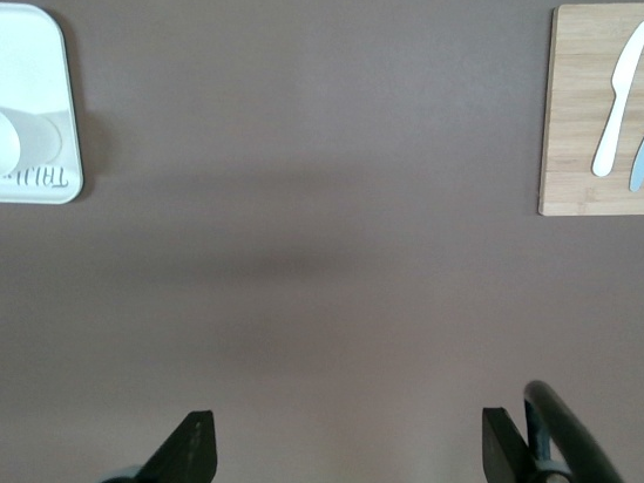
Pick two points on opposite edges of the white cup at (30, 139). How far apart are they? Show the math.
Real span ≈ 6.2 cm
Endpoints: (30, 114), (30, 167)
Apparent span = 167 - 114 = 53 px
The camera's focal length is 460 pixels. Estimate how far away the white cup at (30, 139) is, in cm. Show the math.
Depth = focal length * real span / apparent span = 460 * 6.2 / 53 = 53.8 cm
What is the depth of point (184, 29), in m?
0.511
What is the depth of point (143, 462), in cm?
66.5
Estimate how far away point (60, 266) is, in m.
0.584
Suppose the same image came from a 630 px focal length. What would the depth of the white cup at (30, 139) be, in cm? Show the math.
Depth = focal length * real span / apparent span = 630 * 6.2 / 53 = 73.7 cm
